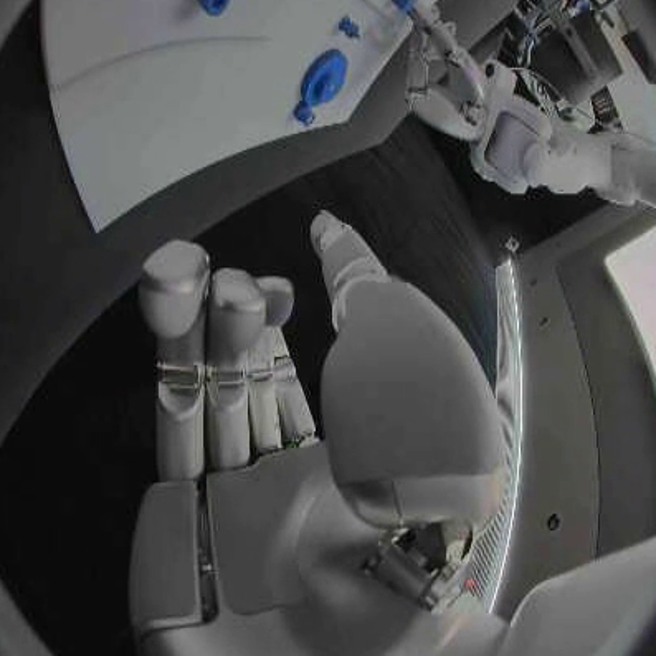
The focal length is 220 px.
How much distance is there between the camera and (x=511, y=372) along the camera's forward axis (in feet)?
6.142

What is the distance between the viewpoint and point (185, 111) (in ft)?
0.365

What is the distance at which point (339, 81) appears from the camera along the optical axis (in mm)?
192

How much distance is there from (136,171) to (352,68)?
0.868ft

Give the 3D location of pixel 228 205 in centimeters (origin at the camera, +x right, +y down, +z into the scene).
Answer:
(-14.8, -14.6, 29.3)

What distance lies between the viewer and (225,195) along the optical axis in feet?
0.885

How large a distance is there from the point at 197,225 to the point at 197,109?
16.4 cm

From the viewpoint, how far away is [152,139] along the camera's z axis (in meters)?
0.106

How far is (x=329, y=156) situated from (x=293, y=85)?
27.5 centimetres

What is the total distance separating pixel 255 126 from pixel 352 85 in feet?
0.546

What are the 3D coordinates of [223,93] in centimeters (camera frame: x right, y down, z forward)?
(-8.1, -14.8, 12.5)

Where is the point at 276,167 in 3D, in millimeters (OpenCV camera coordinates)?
(-82, -207, 316)

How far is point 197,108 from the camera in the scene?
0.117m

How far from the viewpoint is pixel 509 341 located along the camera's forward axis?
2.095m

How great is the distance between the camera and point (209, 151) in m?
0.165

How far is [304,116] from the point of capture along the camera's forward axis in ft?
0.686

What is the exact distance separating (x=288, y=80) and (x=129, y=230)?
0.202m
